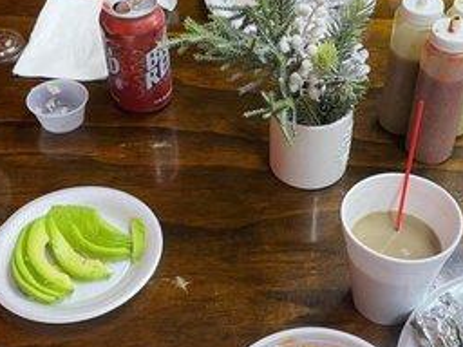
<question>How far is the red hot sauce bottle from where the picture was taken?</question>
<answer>Roughly 36.8 in from the viewpoint.</answer>
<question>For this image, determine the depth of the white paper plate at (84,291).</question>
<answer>Depth: 34.8 in.</answer>
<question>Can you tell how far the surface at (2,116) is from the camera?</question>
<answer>Its depth is about 41.1 in.</answer>
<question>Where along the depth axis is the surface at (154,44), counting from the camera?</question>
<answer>39.0 in or so.</answer>
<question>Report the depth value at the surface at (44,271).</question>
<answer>I'd say 34.5 in.</answer>
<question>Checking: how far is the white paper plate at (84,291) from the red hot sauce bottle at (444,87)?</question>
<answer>That's roughly 14.5 in.</answer>
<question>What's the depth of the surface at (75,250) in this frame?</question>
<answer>The depth is 35.9 in.</answer>
